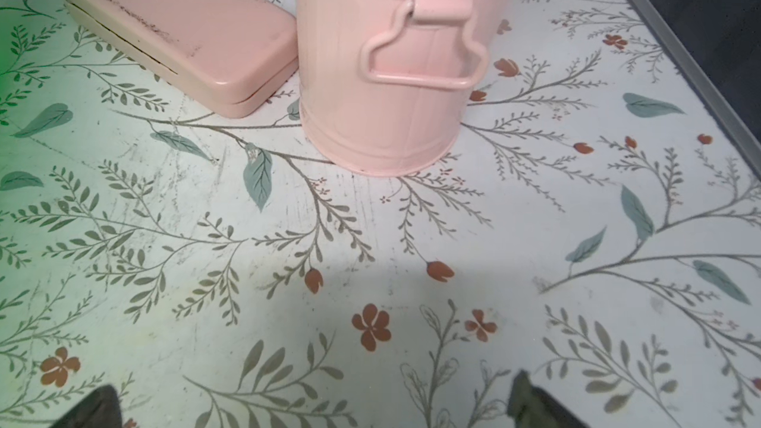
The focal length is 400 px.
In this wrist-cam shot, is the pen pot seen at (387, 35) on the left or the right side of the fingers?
Right
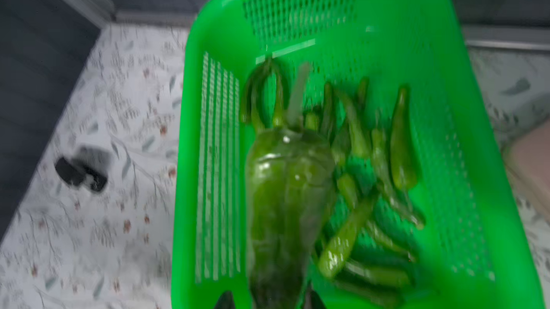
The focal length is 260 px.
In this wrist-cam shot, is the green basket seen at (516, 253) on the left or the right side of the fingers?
Right
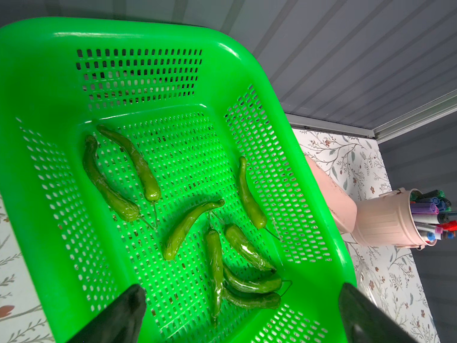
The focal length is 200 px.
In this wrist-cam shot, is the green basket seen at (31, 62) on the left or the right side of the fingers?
Left
